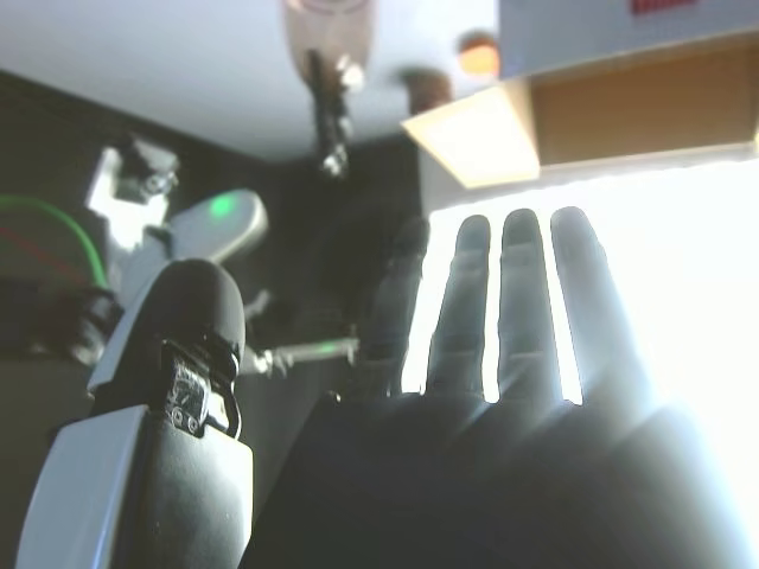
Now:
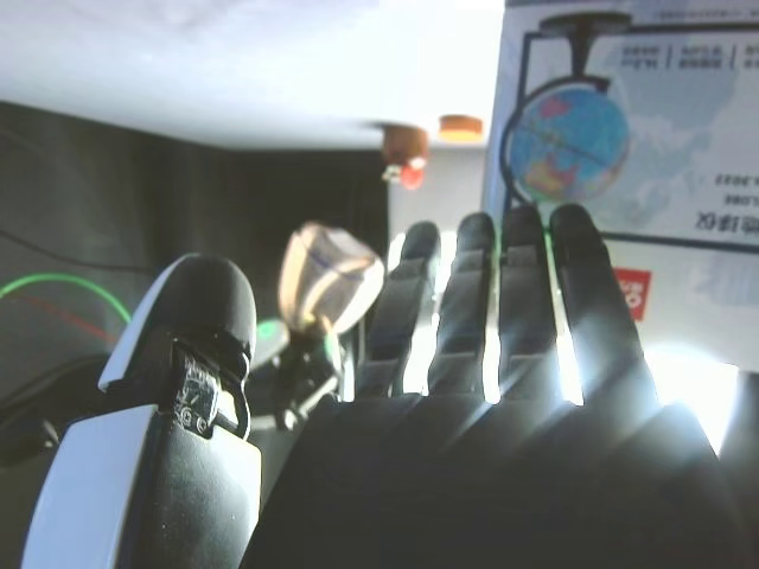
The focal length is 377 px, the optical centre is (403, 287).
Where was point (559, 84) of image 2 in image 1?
out of view
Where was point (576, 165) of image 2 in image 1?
out of view
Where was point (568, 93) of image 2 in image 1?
out of view
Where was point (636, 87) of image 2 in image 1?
out of view
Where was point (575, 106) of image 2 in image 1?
out of view
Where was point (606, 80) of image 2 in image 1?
out of view
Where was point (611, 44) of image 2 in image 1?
out of view
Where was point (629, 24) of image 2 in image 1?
out of view
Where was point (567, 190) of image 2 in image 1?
out of view
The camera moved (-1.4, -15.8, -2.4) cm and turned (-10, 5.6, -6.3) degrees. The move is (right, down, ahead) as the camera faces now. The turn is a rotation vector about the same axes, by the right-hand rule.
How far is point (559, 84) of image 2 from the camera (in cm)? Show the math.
Match in image 1: out of view, so can't triangulate
Estimated depth ~ 19.3 cm
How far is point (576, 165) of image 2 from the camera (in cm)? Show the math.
Match in image 1: out of view, so can't triangulate
Estimated depth ~ 19.5 cm
